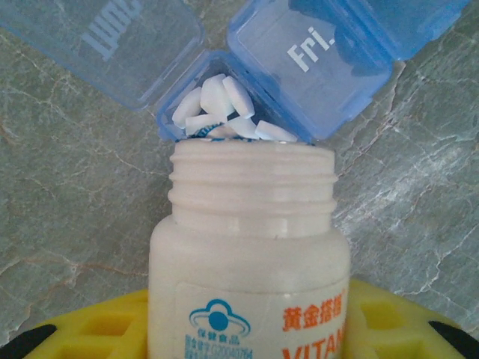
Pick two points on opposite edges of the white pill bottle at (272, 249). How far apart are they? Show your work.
Physical size ≈ 4.3 cm
Endpoints: (150, 249), (349, 249)
Size in pixels = 349 - 150 = 199 px
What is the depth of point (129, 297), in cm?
7.8
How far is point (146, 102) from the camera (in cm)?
9.9
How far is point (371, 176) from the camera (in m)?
0.107
